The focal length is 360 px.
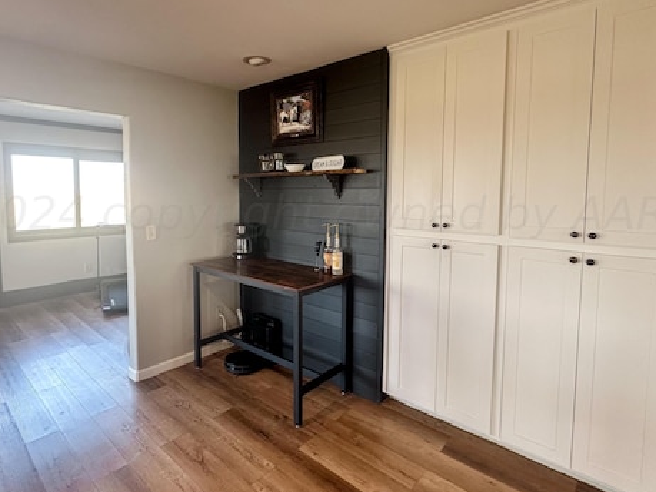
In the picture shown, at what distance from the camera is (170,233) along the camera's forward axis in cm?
291

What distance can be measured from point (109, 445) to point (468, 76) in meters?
3.00

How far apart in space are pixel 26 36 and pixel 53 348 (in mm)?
2745

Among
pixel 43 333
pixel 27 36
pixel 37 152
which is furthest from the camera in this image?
pixel 37 152

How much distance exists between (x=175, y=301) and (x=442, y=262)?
84.1 inches

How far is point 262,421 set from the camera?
2442 mm

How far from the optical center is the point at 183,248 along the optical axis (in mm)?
3021

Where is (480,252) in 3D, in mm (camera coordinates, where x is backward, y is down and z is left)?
(-2186, 22, -861)

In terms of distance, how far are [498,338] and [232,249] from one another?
2.29 meters

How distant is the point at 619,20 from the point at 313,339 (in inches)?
102

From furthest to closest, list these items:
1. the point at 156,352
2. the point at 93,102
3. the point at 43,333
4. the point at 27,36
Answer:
the point at 43,333 > the point at 156,352 > the point at 93,102 > the point at 27,36

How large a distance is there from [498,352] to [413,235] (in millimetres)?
806

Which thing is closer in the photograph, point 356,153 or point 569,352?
point 569,352

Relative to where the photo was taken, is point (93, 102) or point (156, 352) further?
point (156, 352)

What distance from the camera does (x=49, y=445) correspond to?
2102 millimetres

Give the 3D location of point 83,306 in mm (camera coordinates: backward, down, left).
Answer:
(-4497, 767, 3160)

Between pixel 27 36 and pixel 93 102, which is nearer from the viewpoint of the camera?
pixel 27 36

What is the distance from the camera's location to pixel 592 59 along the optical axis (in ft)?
5.79

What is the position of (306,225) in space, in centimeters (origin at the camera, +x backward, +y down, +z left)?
(-295, -18, 19)

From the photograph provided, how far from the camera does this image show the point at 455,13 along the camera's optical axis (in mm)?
1903

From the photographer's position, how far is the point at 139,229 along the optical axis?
269 centimetres

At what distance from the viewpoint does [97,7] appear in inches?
65.1

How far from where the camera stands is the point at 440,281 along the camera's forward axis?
235 centimetres
